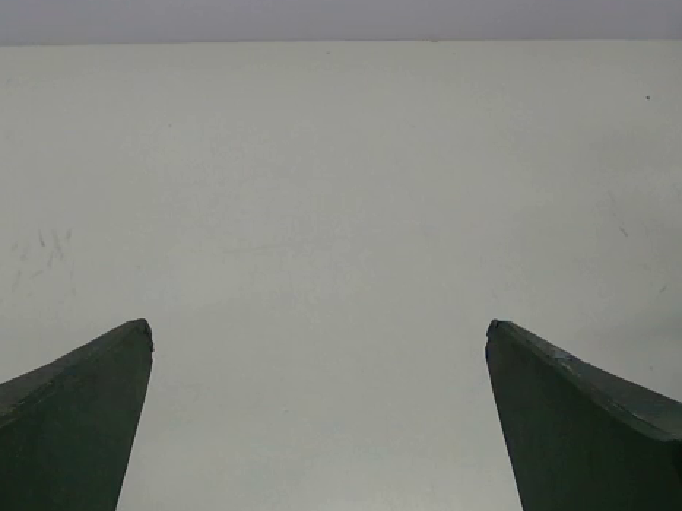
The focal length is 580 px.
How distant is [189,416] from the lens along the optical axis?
0.399m

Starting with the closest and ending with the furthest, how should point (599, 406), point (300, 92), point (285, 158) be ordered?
point (599, 406)
point (285, 158)
point (300, 92)

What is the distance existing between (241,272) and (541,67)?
1.528 feet

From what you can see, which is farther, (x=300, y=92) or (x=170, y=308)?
(x=300, y=92)

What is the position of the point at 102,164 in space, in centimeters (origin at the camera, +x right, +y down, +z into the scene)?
(-20.8, -8.0, 49.3)

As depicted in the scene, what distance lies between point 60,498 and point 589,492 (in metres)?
0.089

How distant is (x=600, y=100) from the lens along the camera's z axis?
2.273ft

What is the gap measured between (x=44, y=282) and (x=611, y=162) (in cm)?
57.6

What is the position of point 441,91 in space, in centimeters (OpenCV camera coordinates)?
(11.1, -18.1, 63.9)

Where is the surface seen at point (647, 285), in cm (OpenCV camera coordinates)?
(29.5, 2.9, 55.5)

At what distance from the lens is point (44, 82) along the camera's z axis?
0.527 meters

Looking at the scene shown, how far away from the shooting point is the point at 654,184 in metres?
0.634

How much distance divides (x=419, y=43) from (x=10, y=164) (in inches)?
17.93

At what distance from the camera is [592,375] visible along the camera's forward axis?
0.104 m

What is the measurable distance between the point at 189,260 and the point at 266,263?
2.48 inches

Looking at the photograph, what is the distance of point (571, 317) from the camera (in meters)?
0.516

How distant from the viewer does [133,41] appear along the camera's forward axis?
57.7 cm

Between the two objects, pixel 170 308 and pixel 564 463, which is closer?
pixel 564 463

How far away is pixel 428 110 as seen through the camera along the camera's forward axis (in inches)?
24.33

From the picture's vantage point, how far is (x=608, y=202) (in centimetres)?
60.3

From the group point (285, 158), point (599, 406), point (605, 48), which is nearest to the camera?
point (599, 406)

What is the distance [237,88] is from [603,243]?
15.59 inches
